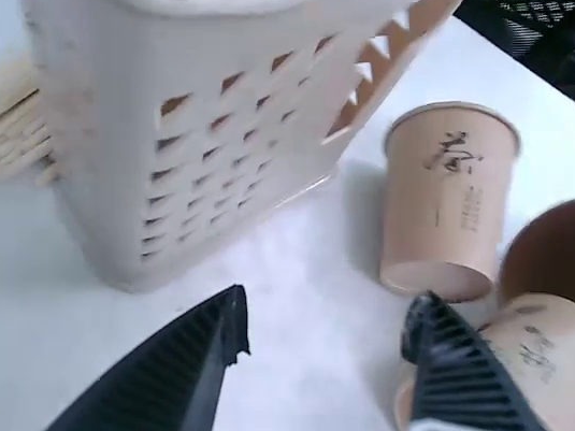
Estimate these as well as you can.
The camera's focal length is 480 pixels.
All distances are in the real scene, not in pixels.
The spot at (247,188) and the spot at (437,347): distance? Answer: 12.6 cm.
Tell me how far it is between the spot at (538,29) and the spot at (470,262). Answer: 55.8 cm.
How much farther into the scene does the spot at (480,57) lie than the spot at (437,347)? Answer: 30.3 cm.
Depth reading at the spot at (338,281)? Answer: 26.1 cm.
how much further is the spot at (538,29) than the spot at (318,243) from the cam Answer: 37.5 cm.
What distance separates the spot at (470,262) from the camera? Answer: 21.9 cm.
Say the depth of the spot at (247,188). Answer: 20.9 cm.
how far is the spot at (480,57) from the spot at (318,243) in real life Answer: 24.1 cm.
